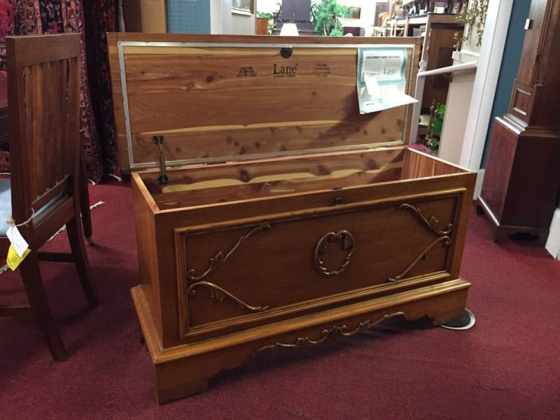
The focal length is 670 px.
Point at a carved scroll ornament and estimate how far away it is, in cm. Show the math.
Pixel: (332, 333)
Edge pixels: (255, 353), (403, 313)
Apparent span = √((403 − 255)² + (353 − 313)²) = 153 px
True span ≈ 52.1 cm
Depth = focal length × true span / apparent span = 670 × 52.1 / 153 = 228.2 cm
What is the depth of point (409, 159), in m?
2.67
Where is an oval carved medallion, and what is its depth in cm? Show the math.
Pixel: (325, 244)
Edge pixels: (320, 272), (347, 231)
Apparent span = √((347 − 320)² + (272 − 231)²) = 49 px
True span ≈ 16.1 cm
Depth = focal length × true span / apparent span = 670 × 16.1 / 49 = 220.1 cm
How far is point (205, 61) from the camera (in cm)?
222.4
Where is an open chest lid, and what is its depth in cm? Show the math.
Pixel: (246, 96)
Edge pixels: (114, 98), (412, 94)
Apparent span = √((412 − 114)² + (98 − 94)²) = 298 px
True span ≈ 103.6 cm
Depth = focal length × true span / apparent span = 670 × 103.6 / 298 = 232.9 cm
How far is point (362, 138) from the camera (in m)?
2.58
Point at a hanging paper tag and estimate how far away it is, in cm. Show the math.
Pixel: (381, 78)
Edge pixels: (381, 110), (383, 47)
Apparent span = √((383 − 381)² + (110 − 47)²) = 63 px
True span ≈ 23.7 cm
Depth = focal length × true span / apparent span = 670 × 23.7 / 63 = 252.0 cm
